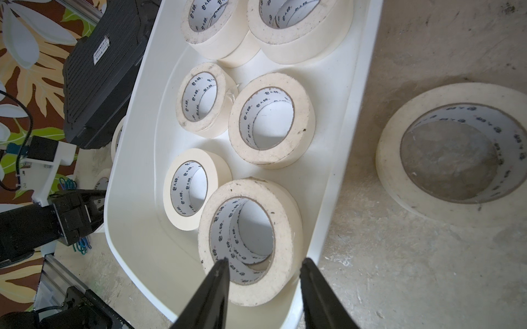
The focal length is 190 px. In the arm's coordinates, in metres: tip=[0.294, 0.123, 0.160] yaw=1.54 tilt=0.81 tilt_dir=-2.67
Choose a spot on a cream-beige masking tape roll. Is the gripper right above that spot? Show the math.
Cream-beige masking tape roll: pixel (255, 286)
Spot straight below the gripper: (319, 234)
Error right in the picture ~ -0.047 m
Error up in the picture ~ -0.038 m
Picture right, in the arm's axes = (cos(yaw), sin(yaw)) = (cos(1.54), sin(1.54)) = (0.031, 1.000)
Picture up, in the arm's axes = (-sin(yaw), cos(yaw)) = (-1.000, 0.031)
Move = error right * picture right + error up * picture up = -0.047 * (0.031, 1.000) + (-0.038) * (-1.000, 0.031) = (0.037, -0.048) m
New position = tip + move = (0.294, 0.123) + (0.037, -0.048) = (0.331, 0.075) m
Length of the move = sqrt(0.037**2 + (-0.048)**2) = 0.061 m
Lined up (within 0.02 m)? 0.061 >= 0.02, so no
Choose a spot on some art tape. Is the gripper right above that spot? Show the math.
Art tape: pixel (465, 101)
Spot straight below the gripper: (319, 234)
Error right in the picture ~ 0.136 m
Error up in the picture ~ 0.114 m
Picture right, in the arm's axes = (cos(yaw), sin(yaw)) = (cos(1.54), sin(1.54)) = (0.031, 1.000)
Picture up, in the arm's axes = (-sin(yaw), cos(yaw)) = (-1.000, 0.031)
Move = error right * picture right + error up * picture up = 0.136 * (0.031, 1.000) + 0.114 * (-1.000, 0.031) = (-0.110, 0.140) m
New position = tip + move = (0.294, 0.123) + (-0.110, 0.140) = (0.184, 0.263) m
Length of the move = sqrt((-0.110)**2 + 0.140**2) = 0.178 m
Lined up (within 0.02 m)? 0.178 >= 0.02, so no
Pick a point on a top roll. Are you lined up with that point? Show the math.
Top roll: pixel (299, 30)
Spot straight below the gripper: (319, 234)
Error right in the picture ~ 0.006 m (as if seen from straight overhead; perspective puts the point's pixel left of the landing spot)
Error up in the picture ~ 0.203 m
Picture right, in the arm's axes = (cos(yaw), sin(yaw)) = (cos(1.54), sin(1.54)) = (0.031, 1.000)
Picture up, in the arm's axes = (-sin(yaw), cos(yaw)) = (-1.000, 0.031)
Move = error right * picture right + error up * picture up = 0.006 * (0.031, 1.000) + 0.203 * (-1.000, 0.031) = (-0.203, 0.012) m
New position = tip + move = (0.294, 0.123) + (-0.203, 0.012) = (0.091, 0.135) m
Length of the move = sqrt((-0.203)**2 + 0.012**2) = 0.203 m
Lined up (within 0.02 m)? 0.203 >= 0.02, so no
